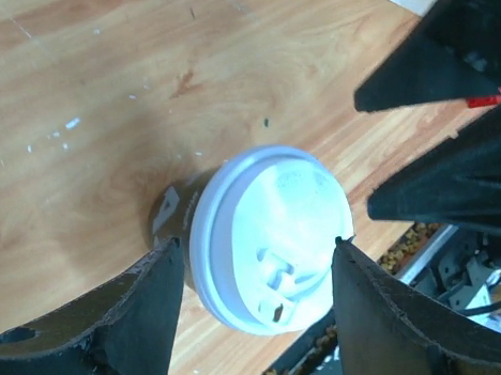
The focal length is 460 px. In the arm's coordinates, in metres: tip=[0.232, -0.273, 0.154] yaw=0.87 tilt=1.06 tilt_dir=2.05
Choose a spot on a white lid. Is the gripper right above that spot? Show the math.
White lid: at (274, 211)
Going straight down, the gripper lands at: (115, 231)
Error right in the image ≈ 0.037 m
Error up in the image ≈ 0.012 m
Image right, in the arm's axes = (cos(yaw), sin(yaw)) = (cos(0.87), sin(0.87)) = (0.645, 0.764)
Image up, in the arm's axes = (-sin(yaw), cos(yaw)) = (-0.764, 0.645)
Move = error right × image right + error up × image up = 0.037 × (0.645, 0.764) + 0.012 × (-0.764, 0.645) = (0.015, 0.036) m
Target = tip + move = (0.232, -0.273) + (0.015, 0.036) = (0.247, -0.237) m
Distance to move = √(0.015² + 0.036²) = 0.039 m
Lined up (within 0.02 m)? 0.039 ≥ 0.02, so no
